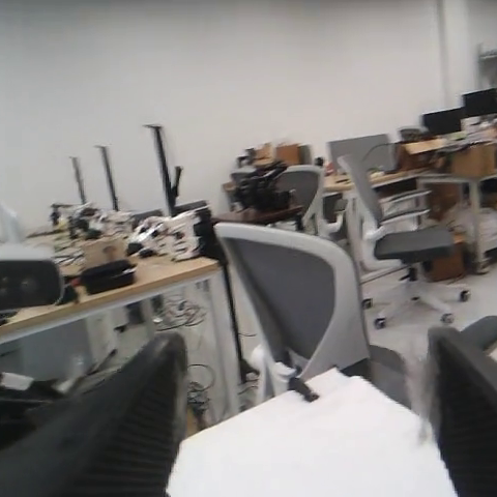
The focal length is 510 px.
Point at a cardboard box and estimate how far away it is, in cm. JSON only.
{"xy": [474, 161], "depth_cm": 341.7}
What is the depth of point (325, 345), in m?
1.08
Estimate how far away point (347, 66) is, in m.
5.29
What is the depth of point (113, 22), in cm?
435.4
